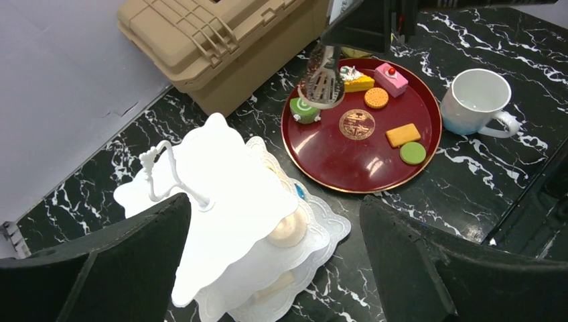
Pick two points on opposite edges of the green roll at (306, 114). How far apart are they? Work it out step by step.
Real span: about 6.4 cm
Edges: (290, 105), (317, 121)
Span in the image = sqrt((317 - 290)^2 + (121 - 105)^2) = 31 px
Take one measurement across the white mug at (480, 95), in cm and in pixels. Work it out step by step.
Real span: about 10.9 cm
Edges: (478, 132), (483, 69)
Span in the image = sqrt((483 - 478)^2 + (132 - 69)^2) = 63 px
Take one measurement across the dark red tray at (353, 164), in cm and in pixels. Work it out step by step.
Real span: about 29.7 cm
Edges: (288, 153), (439, 111)
Span in the image = sqrt((439 - 288)^2 + (153 - 111)^2) = 157 px
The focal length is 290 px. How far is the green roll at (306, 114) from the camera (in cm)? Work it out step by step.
Depth = focal length * real span / span in the image = 290 * 6.4 / 31 = 59.9 cm
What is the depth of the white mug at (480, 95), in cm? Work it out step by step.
Depth = focal length * real span / span in the image = 290 * 10.9 / 63 = 50.2 cm
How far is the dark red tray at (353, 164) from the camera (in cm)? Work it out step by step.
Depth = focal length * real span / span in the image = 290 * 29.7 / 157 = 54.9 cm
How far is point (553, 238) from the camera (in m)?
0.45
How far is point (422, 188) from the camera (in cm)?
51.6
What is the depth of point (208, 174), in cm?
31.0
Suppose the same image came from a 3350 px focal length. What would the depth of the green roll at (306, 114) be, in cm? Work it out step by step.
Depth = focal length * real span / span in the image = 3350 * 6.4 / 31 = 691.6 cm
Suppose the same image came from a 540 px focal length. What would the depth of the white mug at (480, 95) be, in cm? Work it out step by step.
Depth = focal length * real span / span in the image = 540 * 10.9 / 63 = 93.4 cm
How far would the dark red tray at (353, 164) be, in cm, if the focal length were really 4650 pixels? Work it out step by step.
Depth = focal length * real span / span in the image = 4650 * 29.7 / 157 = 879.6 cm
